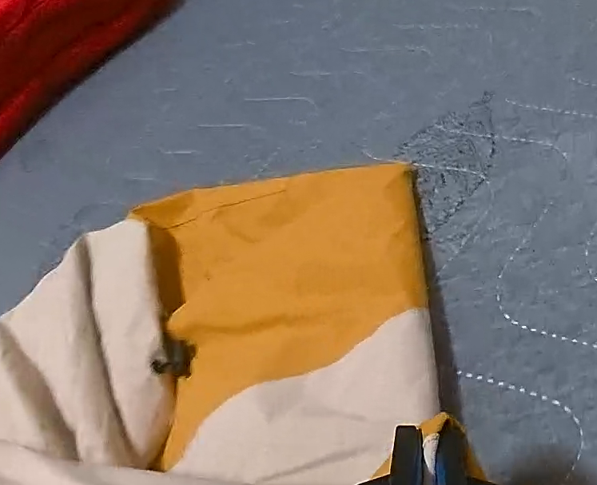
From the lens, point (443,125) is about 0.35 m away.
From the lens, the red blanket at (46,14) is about 0.66 m away.
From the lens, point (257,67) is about 0.51 m away.
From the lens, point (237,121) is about 0.47 m away.
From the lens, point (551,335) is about 0.24 m away.
